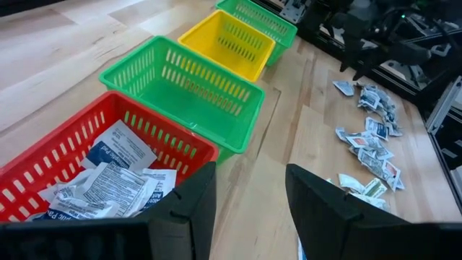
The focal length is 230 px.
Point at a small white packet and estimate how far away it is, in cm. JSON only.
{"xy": [349, 183], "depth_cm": 32.5}
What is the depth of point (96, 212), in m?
0.166
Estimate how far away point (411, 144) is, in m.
0.477
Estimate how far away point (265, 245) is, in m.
0.233
